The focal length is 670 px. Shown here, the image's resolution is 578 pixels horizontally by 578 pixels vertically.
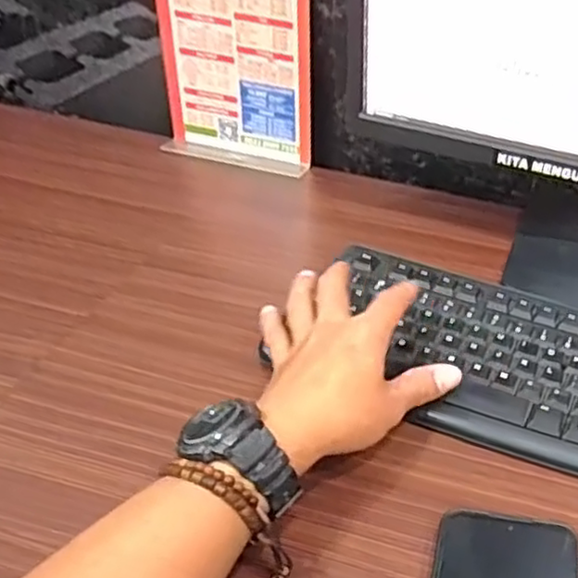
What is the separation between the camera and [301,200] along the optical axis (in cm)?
70.3

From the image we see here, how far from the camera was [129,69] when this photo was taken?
2.651 ft

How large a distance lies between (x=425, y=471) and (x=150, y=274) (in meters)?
0.30

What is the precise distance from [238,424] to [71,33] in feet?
1.98

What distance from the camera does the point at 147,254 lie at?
2.028 feet

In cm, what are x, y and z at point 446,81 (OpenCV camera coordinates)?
(12.9, -15.6, 55.0)

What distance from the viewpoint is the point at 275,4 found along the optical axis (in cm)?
68.4

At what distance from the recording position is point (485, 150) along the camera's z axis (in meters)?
0.57

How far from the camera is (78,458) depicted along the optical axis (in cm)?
43.2

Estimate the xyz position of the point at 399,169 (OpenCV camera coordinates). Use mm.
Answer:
(122, -118, 725)

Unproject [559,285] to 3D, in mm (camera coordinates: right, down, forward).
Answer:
(225, -3, 530)

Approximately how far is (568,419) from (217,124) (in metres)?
0.50

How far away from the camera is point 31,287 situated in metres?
0.58

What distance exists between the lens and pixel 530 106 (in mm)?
525

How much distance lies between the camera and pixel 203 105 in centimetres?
75.8

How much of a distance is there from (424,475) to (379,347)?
85mm

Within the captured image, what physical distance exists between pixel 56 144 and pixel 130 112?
92 millimetres

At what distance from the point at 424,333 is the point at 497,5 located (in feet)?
0.79
